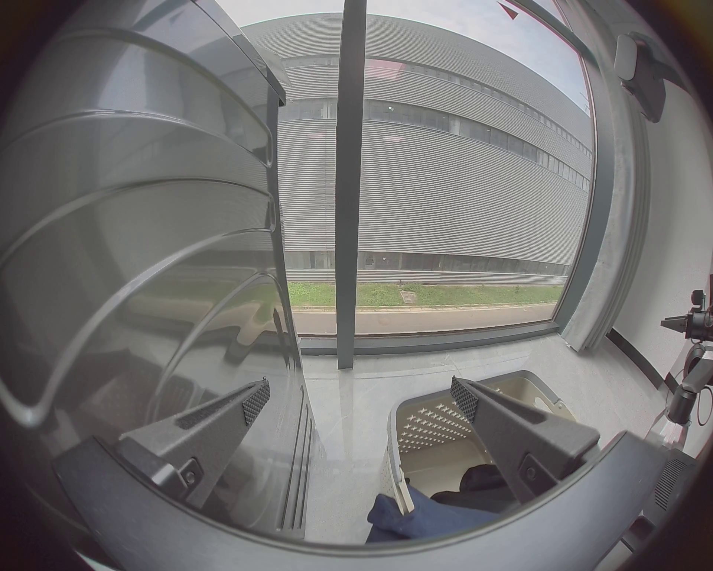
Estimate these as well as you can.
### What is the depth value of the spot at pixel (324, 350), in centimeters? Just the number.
83.6

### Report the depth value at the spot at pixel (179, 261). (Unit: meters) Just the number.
0.091

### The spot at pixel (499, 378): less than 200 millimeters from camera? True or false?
False.

